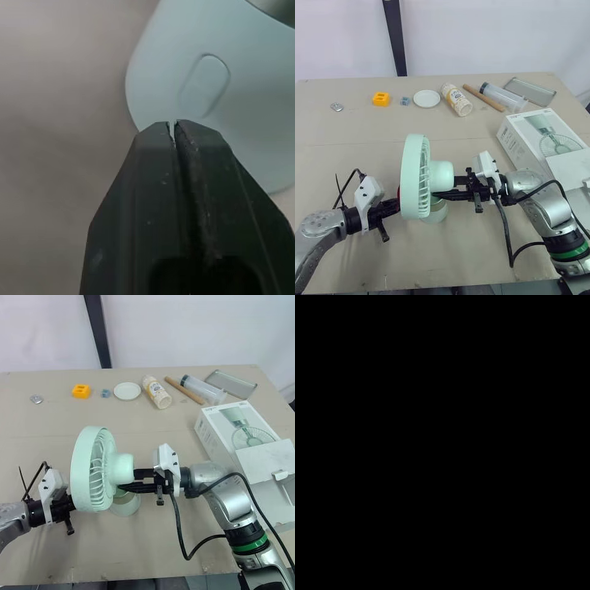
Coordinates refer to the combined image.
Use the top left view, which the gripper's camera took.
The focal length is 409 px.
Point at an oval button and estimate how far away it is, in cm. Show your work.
Location: (207, 84)
Edges: (187, 78), (221, 95)
Size in the image = sqrt((221 - 187)**2 + (95 - 78)**2) = 38 px
Real size ~ 1.1 cm
Distance = focal length * real size / size in the image = 409 * 1.1 / 38 = 11.8 cm
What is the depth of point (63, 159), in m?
0.133
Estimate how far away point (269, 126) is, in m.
0.119
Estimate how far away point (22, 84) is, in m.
0.148
